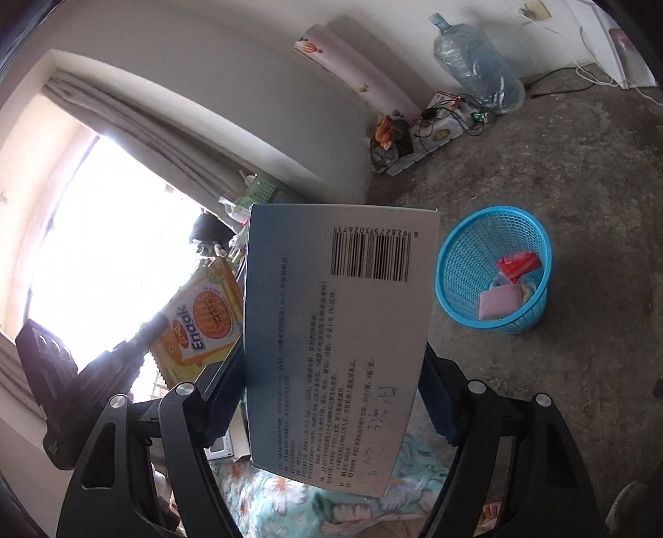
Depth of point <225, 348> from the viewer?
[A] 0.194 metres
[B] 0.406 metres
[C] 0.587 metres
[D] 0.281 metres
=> A
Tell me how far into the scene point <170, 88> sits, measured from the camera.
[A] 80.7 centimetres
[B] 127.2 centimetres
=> A
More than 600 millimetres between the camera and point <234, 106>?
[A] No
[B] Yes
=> B
